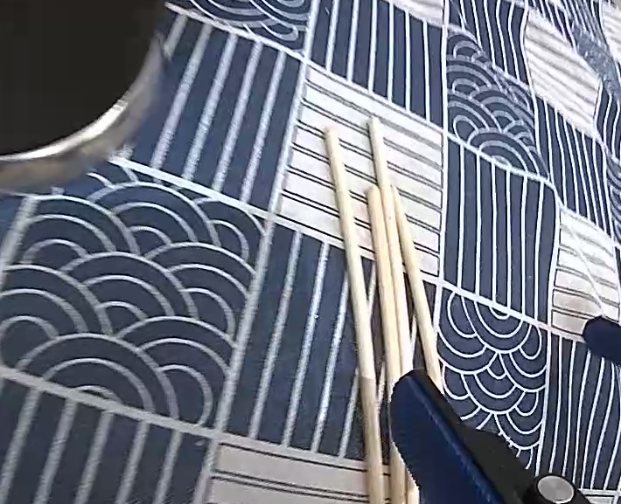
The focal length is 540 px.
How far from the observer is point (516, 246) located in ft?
0.805

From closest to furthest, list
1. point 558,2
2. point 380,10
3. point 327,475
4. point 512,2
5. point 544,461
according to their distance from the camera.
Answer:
point 327,475, point 544,461, point 380,10, point 512,2, point 558,2

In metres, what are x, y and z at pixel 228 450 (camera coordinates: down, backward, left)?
(0.059, -0.151, 0.022)

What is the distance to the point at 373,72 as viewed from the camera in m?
0.234

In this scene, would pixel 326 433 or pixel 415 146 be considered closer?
pixel 326 433

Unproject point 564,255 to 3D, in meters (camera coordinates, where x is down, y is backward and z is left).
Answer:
(0.003, -0.265, -0.137)

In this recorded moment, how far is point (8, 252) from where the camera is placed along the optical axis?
13.6cm

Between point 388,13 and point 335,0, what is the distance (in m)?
0.033

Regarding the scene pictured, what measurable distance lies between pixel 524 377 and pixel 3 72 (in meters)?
0.227

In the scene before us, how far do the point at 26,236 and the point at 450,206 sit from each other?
0.555 feet

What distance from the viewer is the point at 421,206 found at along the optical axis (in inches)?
8.67

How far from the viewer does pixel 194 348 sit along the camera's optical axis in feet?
0.511

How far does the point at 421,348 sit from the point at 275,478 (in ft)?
0.244

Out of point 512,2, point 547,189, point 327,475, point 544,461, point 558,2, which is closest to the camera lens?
point 327,475

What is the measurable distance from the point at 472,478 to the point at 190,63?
166mm

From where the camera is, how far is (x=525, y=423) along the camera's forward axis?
216 millimetres

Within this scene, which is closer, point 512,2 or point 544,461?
point 544,461

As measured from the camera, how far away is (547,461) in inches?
8.59

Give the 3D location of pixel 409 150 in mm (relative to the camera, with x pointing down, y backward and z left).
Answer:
(-43, -227, -44)

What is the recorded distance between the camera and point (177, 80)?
182 millimetres

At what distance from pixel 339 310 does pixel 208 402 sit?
56 millimetres

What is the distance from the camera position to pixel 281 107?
201 millimetres

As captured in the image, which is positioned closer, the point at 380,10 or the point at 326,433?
the point at 326,433
